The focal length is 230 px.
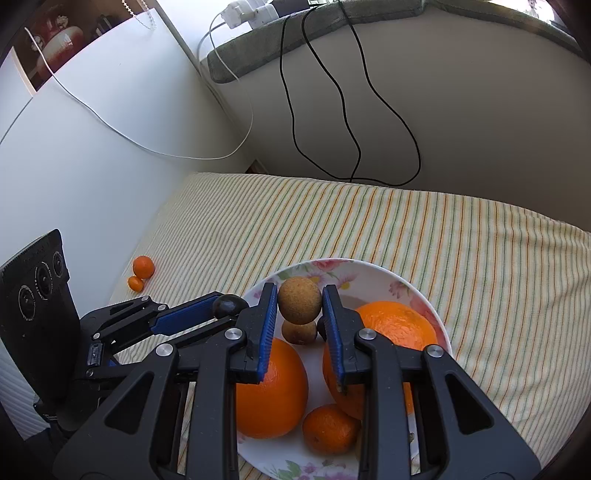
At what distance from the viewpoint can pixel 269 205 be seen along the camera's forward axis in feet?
0.90

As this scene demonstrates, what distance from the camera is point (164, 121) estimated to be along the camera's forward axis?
0.36 meters

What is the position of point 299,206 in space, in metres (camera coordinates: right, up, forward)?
(0.003, 0.031, 0.256)

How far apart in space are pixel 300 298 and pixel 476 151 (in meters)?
0.35

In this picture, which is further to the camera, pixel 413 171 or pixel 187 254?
pixel 413 171

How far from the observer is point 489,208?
6.32 inches

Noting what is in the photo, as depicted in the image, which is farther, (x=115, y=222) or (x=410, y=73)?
(x=115, y=222)

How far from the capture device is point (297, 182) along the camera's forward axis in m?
0.28

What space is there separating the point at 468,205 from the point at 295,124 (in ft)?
1.06

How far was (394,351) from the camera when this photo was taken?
66 millimetres

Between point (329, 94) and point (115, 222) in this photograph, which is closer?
point (329, 94)

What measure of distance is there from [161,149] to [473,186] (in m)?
0.60

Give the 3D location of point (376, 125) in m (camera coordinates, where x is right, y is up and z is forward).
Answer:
(0.126, 0.173, 0.317)

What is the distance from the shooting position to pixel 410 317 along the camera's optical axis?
0.322ft

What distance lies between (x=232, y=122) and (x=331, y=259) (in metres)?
0.47

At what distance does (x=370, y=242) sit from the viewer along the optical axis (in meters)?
0.20

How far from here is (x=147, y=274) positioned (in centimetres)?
29.3

